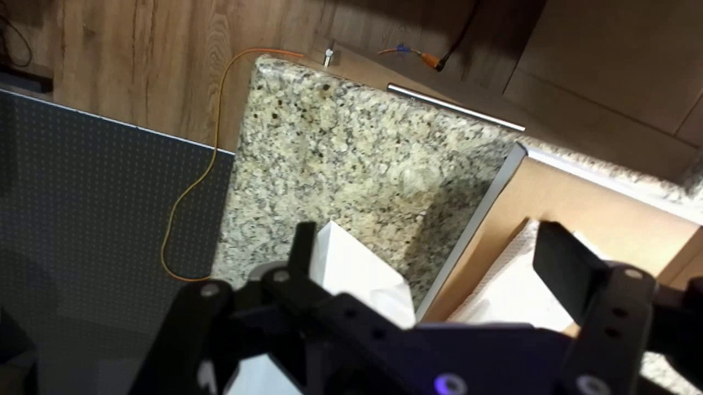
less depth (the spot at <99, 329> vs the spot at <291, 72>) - the spot at <291, 72>
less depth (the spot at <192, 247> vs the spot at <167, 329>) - the spot at <167, 329>
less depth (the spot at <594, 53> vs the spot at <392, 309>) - the spot at <392, 309>
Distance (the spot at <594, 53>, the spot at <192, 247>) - 129 cm
